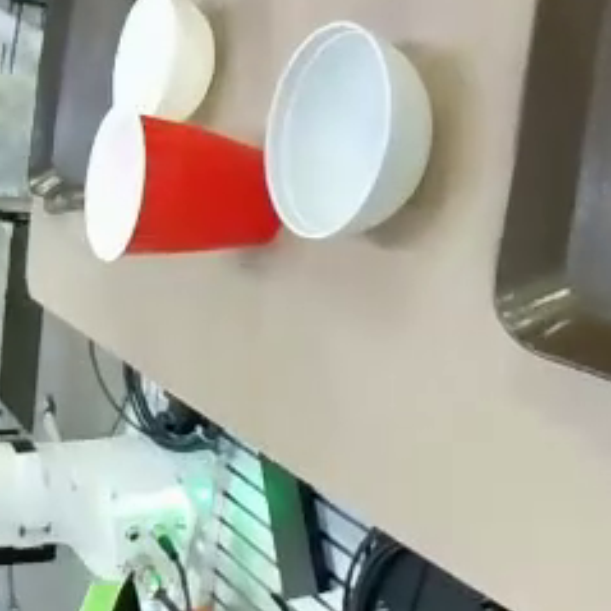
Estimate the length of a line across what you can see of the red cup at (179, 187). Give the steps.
Physical size ≈ 7.9 cm
Edge pixels: (172, 122), (186, 252)
Apparent size = sqrt((186 - 172)^2 + (252 - 122)^2) = 131 px
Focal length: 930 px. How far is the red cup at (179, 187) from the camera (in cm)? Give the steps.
Distance = focal length * physical size / apparent size = 930 * 7.9 / 131 = 56.1 cm
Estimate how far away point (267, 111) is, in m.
0.609
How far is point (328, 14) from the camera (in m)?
0.551
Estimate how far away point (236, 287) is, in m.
0.636
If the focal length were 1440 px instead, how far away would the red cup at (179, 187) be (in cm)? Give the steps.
Distance = focal length * physical size / apparent size = 1440 * 7.9 / 131 = 86.8 cm
